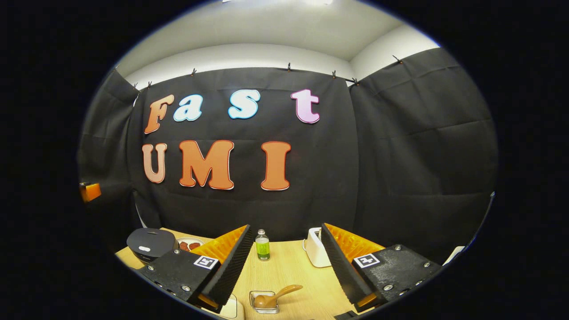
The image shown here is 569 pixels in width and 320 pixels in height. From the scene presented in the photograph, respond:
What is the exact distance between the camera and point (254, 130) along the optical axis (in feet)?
2.644

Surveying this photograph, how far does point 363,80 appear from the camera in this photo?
827 millimetres

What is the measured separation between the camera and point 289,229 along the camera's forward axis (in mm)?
823

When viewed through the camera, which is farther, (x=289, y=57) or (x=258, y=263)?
(x=289, y=57)

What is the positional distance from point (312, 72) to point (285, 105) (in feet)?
1.512

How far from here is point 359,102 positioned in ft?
2.940

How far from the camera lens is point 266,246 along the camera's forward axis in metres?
0.537

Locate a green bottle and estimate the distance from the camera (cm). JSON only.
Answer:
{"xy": [262, 245], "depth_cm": 52.7}

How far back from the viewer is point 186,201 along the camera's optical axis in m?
0.730

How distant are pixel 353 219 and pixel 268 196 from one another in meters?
0.655

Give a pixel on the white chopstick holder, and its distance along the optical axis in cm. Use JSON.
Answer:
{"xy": [316, 249], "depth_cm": 45.4}

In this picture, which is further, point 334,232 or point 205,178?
point 205,178

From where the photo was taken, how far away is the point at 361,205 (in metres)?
0.824

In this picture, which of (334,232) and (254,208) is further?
(254,208)

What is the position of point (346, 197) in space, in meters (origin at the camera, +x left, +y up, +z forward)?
(-0.421, -0.261, 0.881)

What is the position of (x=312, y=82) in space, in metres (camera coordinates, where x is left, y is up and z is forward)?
(-0.206, 0.696, 0.891)

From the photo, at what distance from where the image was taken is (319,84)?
0.902 meters

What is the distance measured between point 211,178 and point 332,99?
1.022 m

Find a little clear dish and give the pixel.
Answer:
(263, 303)

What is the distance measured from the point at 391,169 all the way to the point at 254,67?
4.012 ft
